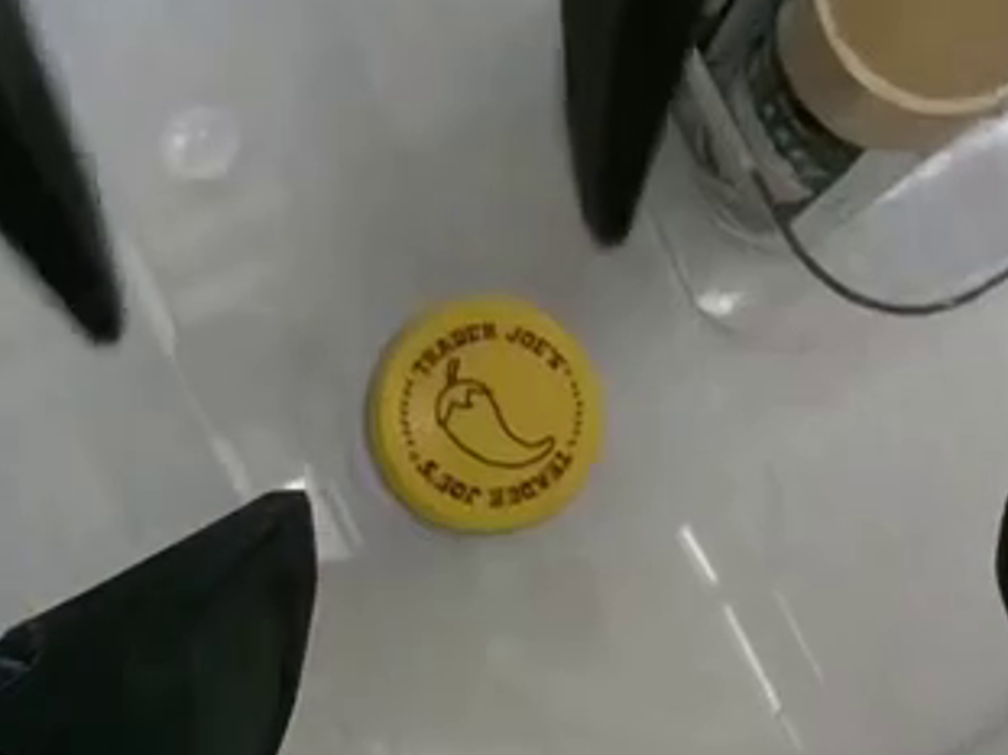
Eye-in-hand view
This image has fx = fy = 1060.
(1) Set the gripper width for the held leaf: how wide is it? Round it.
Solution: I can't tell, because I don't see any held leaf.
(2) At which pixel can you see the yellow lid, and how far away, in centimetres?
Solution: (487, 416), 21cm
